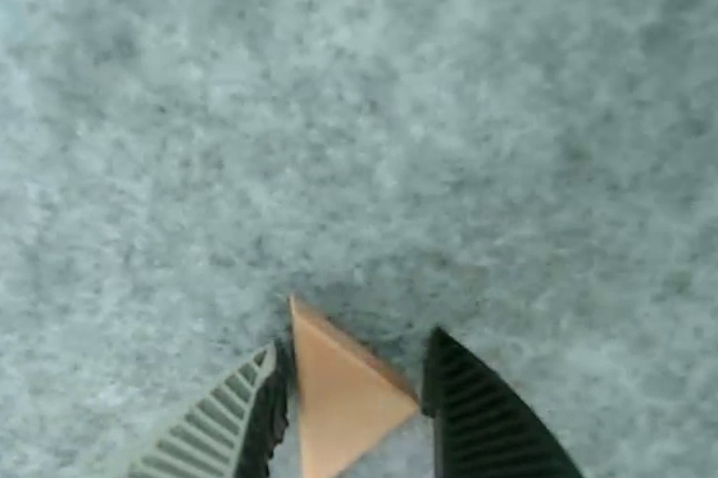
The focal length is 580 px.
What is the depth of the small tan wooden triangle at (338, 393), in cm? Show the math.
Physical size ~ 2.3 cm
Edge pixels: (299, 396), (409, 388)
Apparent size = sqrt((409 - 299)**2 + (396 - 388)**2) = 110 px
Distance = focal length * physical size / apparent size = 580 * 2.3 / 110 = 12.1 cm
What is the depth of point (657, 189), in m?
0.11
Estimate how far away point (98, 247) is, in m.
0.12
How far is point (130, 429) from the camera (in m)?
0.14
